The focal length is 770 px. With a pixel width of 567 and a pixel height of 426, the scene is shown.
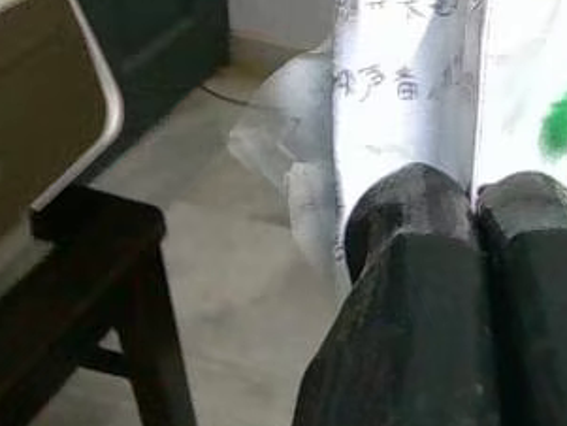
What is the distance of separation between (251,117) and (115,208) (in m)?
0.54

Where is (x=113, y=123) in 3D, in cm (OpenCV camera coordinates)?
(-12.3, -6.7, 59.8)

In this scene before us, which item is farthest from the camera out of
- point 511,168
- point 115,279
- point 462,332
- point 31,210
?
point 115,279

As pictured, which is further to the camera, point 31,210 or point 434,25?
point 31,210

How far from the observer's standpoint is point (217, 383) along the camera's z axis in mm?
1068

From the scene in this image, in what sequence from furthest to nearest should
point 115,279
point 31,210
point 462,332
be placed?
point 115,279 → point 31,210 → point 462,332

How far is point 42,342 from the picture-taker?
22.41 inches

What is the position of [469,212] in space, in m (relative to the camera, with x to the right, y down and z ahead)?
(0.024, 0.000, 0.096)

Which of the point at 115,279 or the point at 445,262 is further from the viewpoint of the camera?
the point at 115,279

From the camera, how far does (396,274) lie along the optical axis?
2.75 inches

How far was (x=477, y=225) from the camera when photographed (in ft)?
0.32

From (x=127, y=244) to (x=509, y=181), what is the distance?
21.92 inches

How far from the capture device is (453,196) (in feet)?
0.32

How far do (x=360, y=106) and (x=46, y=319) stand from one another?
497 mm

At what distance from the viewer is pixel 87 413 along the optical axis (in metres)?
1.05

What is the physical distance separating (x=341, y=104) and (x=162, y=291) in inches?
24.29

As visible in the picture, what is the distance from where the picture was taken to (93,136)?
0.58 meters

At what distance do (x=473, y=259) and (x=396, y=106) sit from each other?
0.06 m

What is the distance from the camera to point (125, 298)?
0.66 m

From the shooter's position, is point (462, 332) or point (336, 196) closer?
point (462, 332)

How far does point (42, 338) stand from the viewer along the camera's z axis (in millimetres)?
571

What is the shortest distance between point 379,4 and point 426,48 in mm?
11

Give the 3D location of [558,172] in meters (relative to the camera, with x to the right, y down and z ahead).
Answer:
(0.045, -0.007, 0.121)
